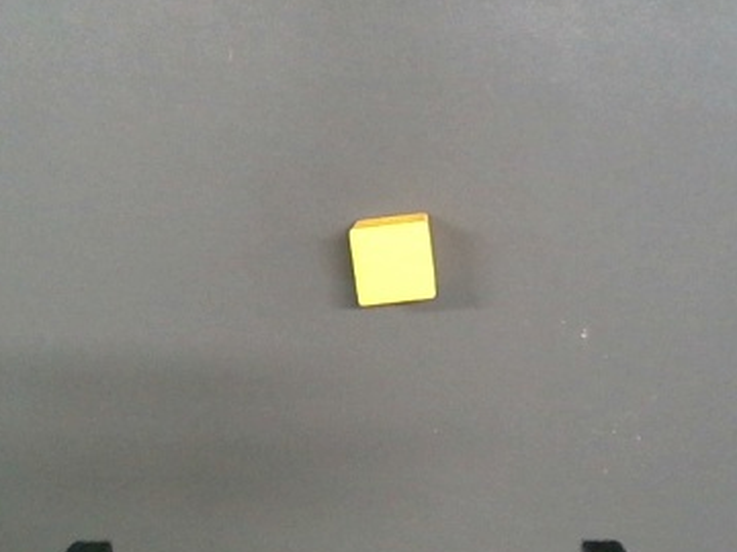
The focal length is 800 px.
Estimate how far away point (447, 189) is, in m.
0.545
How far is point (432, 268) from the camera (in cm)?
51.1
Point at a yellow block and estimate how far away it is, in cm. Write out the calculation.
Position in the image: (389, 246)
Edges: (388, 218), (397, 301)
Apparent span = sqrt((397 - 388)**2 + (301 - 218)**2) = 83 px
True span ~ 5.4 cm
Distance from the camera = focal length * true span / apparent span = 800 * 5.4 / 83 = 52.0 cm
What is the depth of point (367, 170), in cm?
54.5
